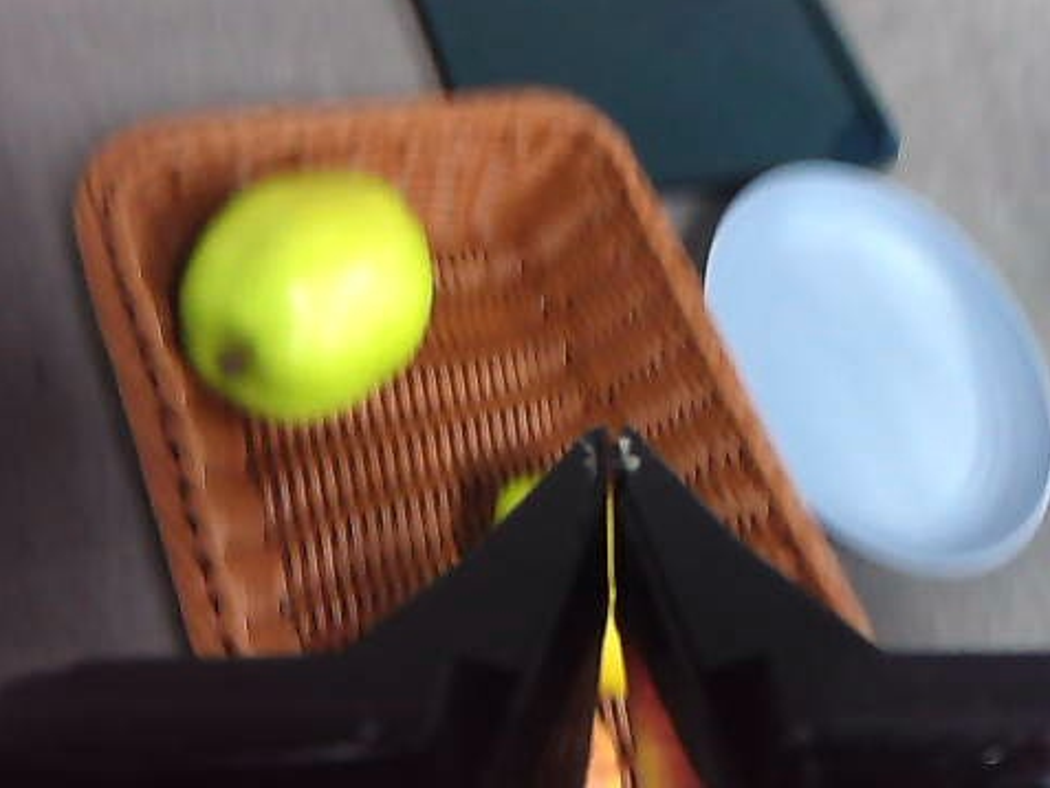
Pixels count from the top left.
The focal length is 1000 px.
The width across the green apple works out to 2.9 in.
The basket at (x=553, y=304) and the green apple at (x=304, y=293) are 5.4 in apart.
